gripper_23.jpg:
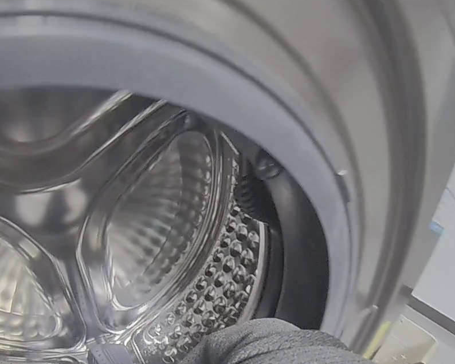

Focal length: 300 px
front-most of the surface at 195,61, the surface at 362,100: surface at 195,61
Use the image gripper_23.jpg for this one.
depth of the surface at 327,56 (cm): 12.1
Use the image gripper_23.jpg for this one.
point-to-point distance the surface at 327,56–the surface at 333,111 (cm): 2.6
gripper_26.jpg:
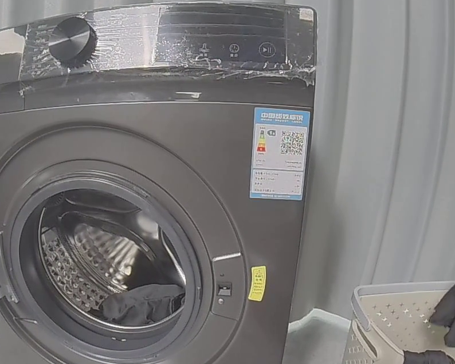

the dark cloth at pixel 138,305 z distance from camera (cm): 60.1
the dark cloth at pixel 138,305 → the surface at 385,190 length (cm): 82.3
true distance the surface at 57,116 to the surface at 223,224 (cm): 26.7
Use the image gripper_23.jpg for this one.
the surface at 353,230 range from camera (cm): 17.3
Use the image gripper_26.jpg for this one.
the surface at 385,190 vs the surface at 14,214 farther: surface at 385,190
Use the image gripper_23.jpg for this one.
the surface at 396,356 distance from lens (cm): 70.5
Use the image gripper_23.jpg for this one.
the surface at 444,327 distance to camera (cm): 174.9
